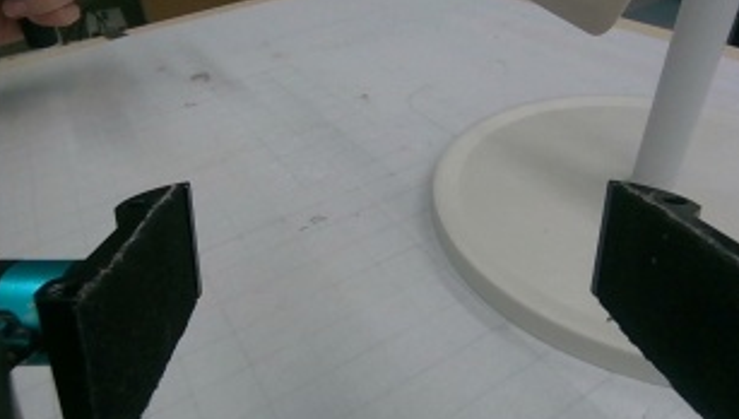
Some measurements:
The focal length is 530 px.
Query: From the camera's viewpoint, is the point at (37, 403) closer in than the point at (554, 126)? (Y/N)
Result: Y
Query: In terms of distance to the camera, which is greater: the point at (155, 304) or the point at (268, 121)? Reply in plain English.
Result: Of the point at (155, 304) and the point at (268, 121), the one sitting further away is the point at (268, 121).
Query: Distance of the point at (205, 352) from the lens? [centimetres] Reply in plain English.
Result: The z-distance from the camera to the point at (205, 352) is 21.1 cm.
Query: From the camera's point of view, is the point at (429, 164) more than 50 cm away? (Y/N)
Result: N
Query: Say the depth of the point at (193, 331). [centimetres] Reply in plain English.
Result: The point at (193, 331) lies at roughly 22.0 cm from the camera.
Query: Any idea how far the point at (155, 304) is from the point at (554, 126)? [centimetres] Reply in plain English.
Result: The distance of the point at (155, 304) from the point at (554, 126) is about 27.8 cm.
